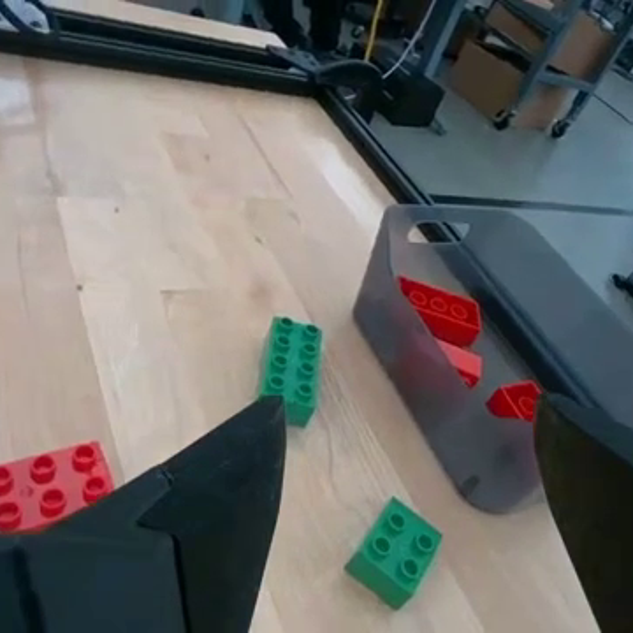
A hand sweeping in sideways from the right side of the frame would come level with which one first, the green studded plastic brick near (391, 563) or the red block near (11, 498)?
The green studded plastic brick.
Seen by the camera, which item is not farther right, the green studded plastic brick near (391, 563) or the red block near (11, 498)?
The red block.
